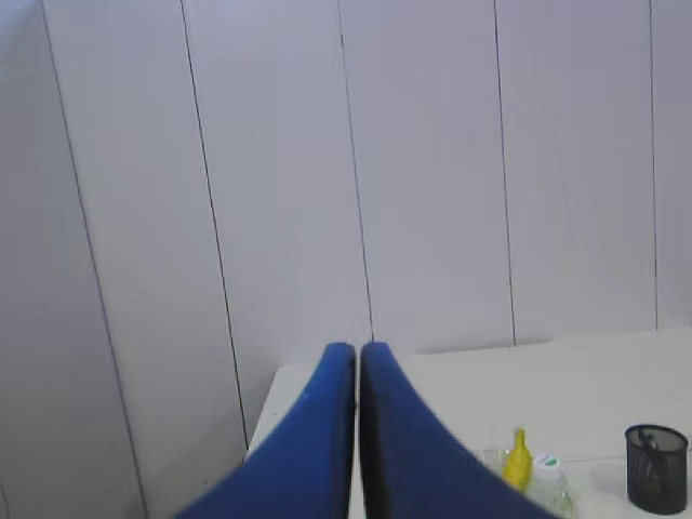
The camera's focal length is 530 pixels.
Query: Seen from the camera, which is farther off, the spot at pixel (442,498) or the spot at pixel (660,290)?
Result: The spot at pixel (660,290)
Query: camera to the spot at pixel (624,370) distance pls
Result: Roughly 1.30 m
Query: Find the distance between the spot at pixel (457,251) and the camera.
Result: Roughly 1.50 m
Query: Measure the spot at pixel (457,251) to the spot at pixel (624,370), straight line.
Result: Roughly 0.50 m
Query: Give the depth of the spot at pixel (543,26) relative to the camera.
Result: Roughly 1.39 m
